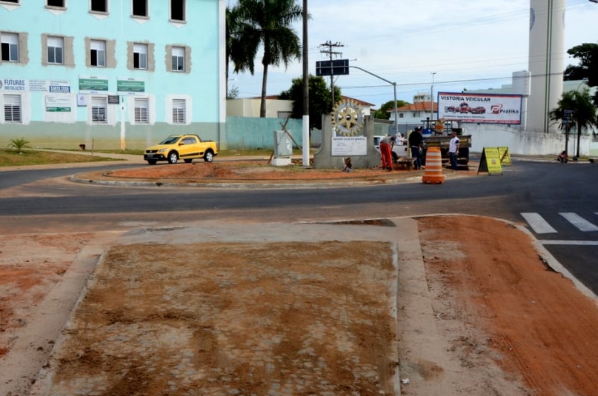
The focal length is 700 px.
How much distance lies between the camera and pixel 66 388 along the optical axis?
16.1ft

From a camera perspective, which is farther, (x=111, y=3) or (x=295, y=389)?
(x=111, y=3)

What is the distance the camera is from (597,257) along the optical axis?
35.8 feet

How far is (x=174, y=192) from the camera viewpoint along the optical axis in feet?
65.7

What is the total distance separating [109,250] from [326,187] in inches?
544

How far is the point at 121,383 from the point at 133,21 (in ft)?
150

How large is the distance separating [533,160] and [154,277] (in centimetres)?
5727

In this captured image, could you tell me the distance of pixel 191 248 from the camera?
31.0 feet

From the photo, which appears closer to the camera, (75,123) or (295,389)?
(295,389)

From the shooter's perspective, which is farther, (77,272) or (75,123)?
(75,123)

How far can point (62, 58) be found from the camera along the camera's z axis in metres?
44.6

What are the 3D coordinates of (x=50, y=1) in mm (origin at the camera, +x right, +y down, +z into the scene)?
(-15852, -12500, 44536)

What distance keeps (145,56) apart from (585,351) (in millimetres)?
45188

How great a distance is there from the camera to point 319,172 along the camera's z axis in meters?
27.3

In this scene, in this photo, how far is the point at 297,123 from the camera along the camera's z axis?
6250cm

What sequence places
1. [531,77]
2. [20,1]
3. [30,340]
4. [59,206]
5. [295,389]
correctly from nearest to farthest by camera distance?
[295,389] → [30,340] → [59,206] → [20,1] → [531,77]

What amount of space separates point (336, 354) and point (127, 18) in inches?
1783

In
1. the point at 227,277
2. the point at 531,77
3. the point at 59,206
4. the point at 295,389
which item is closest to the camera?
the point at 295,389

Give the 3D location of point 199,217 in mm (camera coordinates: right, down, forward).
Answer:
(-2026, 409, 14237)

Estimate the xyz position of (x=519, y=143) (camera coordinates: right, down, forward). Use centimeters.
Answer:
(2408, -598, 7621)

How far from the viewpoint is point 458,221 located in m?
13.1

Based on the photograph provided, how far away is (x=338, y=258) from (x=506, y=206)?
384 inches

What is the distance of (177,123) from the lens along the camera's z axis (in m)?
50.0
